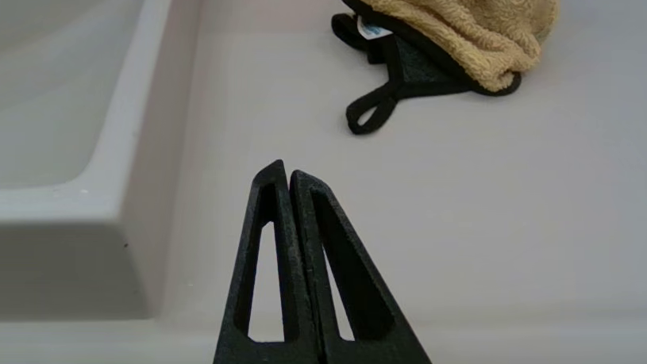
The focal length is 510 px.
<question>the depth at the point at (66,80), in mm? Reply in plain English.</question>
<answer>Seen from the camera, the point at (66,80) lies at a depth of 347mm.</answer>
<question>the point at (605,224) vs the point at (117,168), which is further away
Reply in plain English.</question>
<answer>Of the point at (605,224) and the point at (117,168), the camera is farther from the point at (605,224).</answer>
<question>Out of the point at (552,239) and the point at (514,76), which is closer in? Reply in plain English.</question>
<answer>The nearer to the camera, of the point at (552,239) and the point at (514,76), is the point at (552,239).</answer>
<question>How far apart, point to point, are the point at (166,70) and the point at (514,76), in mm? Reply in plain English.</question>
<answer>The direct distance between the point at (166,70) and the point at (514,76) works out to 209mm.</answer>
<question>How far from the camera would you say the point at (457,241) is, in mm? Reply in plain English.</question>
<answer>Looking through the camera, the point at (457,241) is about 243mm away.</answer>
